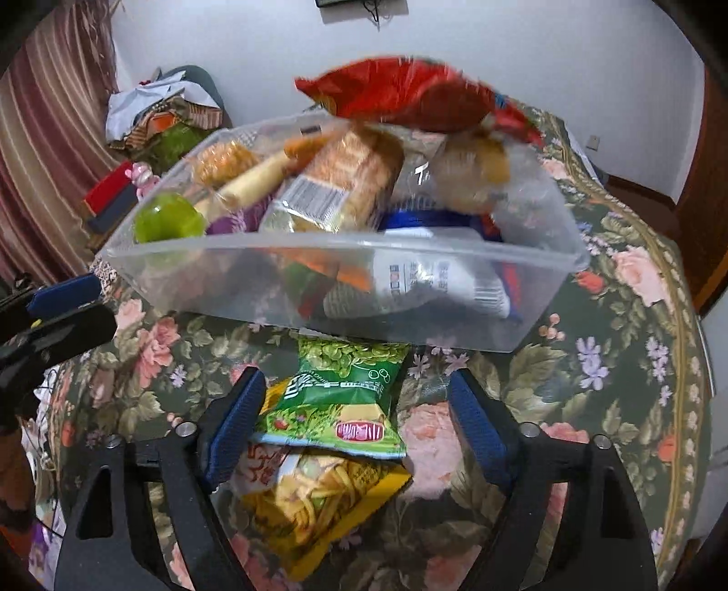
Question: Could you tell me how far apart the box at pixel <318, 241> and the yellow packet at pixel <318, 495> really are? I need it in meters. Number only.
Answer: 0.09

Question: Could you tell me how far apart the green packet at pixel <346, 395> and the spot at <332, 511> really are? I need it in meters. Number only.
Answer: 0.05

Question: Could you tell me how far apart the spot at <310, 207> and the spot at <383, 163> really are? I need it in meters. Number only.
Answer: 0.04

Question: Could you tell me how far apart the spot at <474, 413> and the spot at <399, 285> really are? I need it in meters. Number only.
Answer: 0.05

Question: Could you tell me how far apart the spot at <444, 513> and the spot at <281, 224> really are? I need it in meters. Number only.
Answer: 0.14

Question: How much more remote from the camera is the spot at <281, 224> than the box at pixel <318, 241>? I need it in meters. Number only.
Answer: 0.02

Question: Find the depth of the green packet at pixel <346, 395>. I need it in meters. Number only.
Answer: 0.10

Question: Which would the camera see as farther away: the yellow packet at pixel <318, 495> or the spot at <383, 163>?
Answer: spot at <383, 163>

